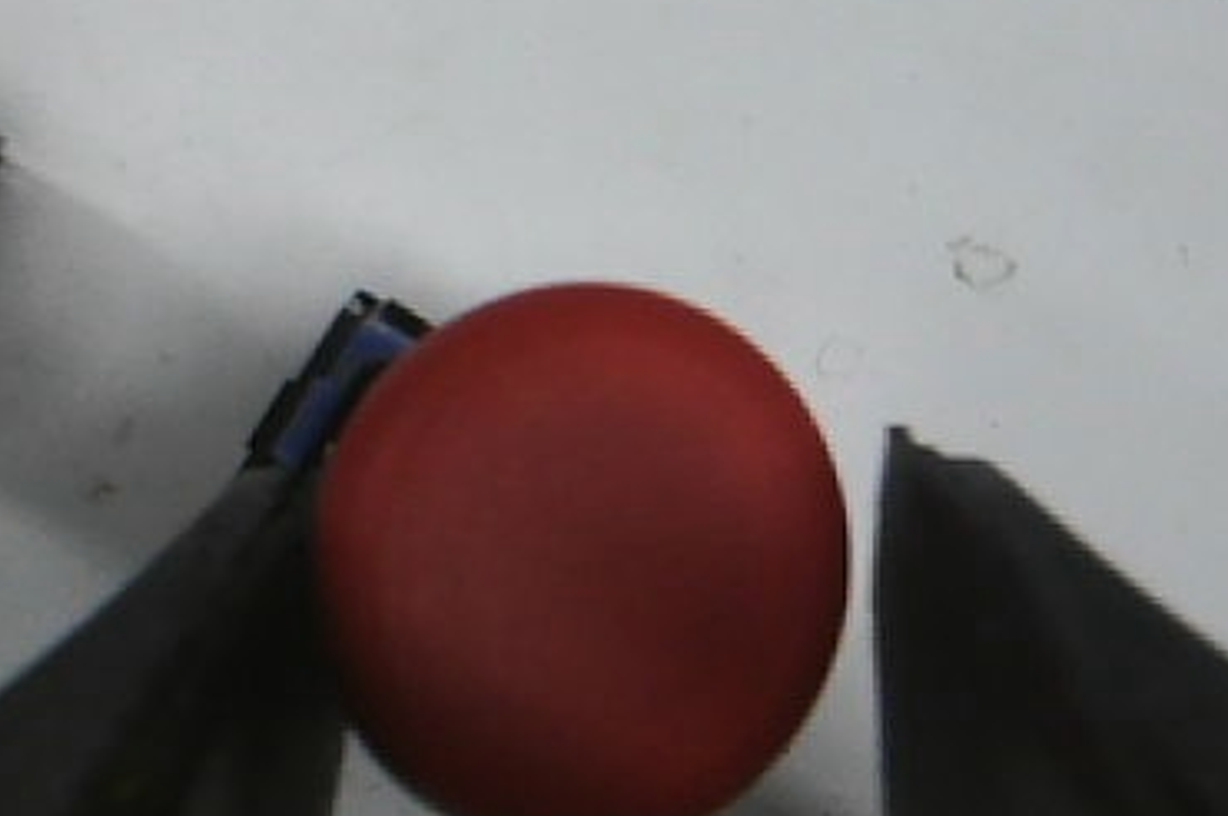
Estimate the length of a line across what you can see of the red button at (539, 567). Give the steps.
Real size ≈ 3.7 cm
Endpoints: (320, 567), (844, 567)
Size in pixels = 844 - 320 = 524 px
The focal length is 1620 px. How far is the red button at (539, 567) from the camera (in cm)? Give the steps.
Distance = focal length * real size / size in pixels = 1620 * 3.7 / 524 = 11.4 cm
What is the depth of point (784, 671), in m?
0.114
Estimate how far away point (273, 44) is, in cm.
18.5
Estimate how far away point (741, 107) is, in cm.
20.1
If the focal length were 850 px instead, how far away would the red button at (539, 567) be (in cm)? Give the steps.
Distance = focal length * real size / size in pixels = 850 * 3.7 / 524 = 6.0 cm
